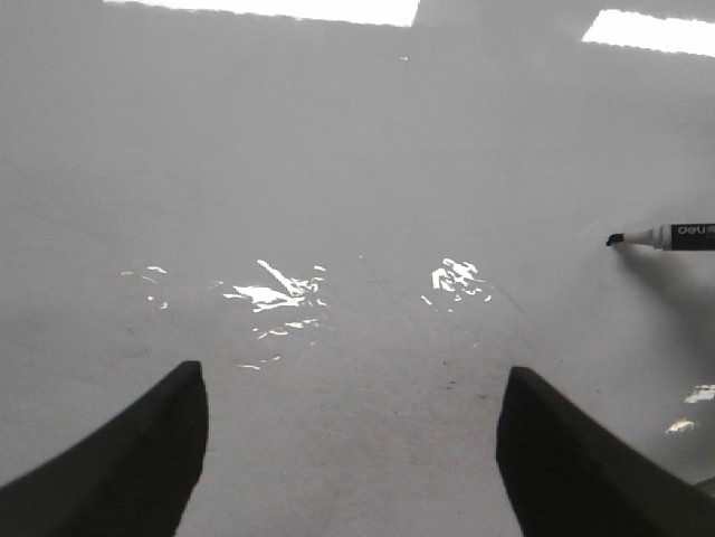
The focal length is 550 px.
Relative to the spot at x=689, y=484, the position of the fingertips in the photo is higher.
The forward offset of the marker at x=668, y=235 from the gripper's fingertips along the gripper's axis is 6.6 inches.
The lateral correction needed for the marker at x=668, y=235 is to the right.
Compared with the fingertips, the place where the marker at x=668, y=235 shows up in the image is higher.
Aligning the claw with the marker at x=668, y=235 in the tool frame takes 6.3 inches right and 0.9 inches down.
